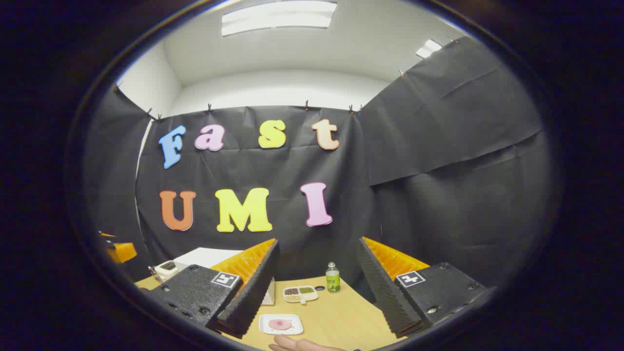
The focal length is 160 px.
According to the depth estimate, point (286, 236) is 84.9 centimetres from the camera.
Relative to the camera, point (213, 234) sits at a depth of 75.7 centimetres.
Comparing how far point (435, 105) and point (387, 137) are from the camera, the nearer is point (435, 105).
